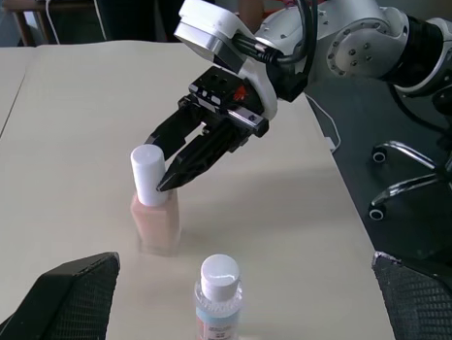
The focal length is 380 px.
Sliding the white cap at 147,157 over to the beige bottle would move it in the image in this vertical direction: down.
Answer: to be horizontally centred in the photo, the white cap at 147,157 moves right.
